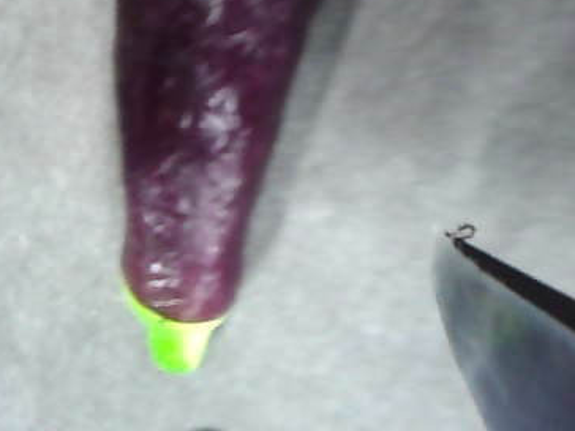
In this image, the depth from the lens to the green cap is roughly 6 in.
